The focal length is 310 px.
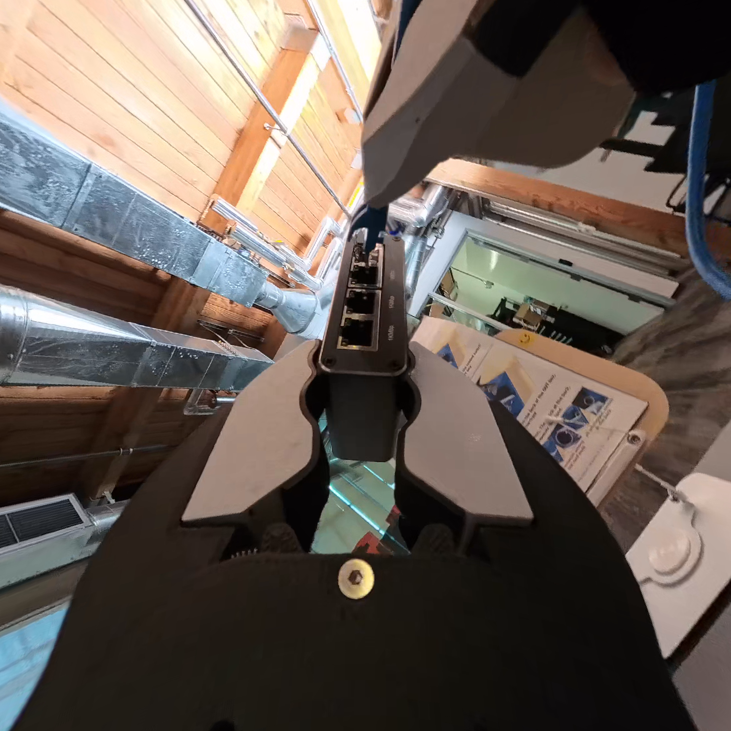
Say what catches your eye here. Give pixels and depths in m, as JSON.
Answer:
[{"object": "printed instruction board", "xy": [554, 427], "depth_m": 0.414}, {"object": "plug", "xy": [372, 231], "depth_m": 0.113}, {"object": "white plate", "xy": [672, 554], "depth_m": 0.388}, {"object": "black ethernet switch", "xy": [362, 395], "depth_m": 0.097}]

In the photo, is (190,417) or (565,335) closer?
(190,417)

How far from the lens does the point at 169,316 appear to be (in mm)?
2378

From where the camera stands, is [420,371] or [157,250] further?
[157,250]

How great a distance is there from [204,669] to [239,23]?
307.2cm

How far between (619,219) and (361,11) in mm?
2321

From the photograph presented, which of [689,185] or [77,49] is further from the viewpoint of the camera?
[77,49]

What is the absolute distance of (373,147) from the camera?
0.088 m

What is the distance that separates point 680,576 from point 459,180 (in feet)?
10.692

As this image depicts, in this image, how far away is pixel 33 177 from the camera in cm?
119.6

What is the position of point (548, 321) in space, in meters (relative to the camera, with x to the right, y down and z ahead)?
(2.785, -0.665, 4.678)

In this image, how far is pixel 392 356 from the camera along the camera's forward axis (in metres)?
0.093

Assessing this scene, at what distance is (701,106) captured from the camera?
109 millimetres

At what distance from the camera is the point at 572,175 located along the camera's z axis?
161.98 inches

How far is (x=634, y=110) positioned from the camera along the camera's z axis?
186.6 cm

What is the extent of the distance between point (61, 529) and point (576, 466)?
2.729m

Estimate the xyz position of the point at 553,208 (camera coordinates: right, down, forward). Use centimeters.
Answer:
(158.1, -131.9, 257.6)

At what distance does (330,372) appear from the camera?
0.297ft
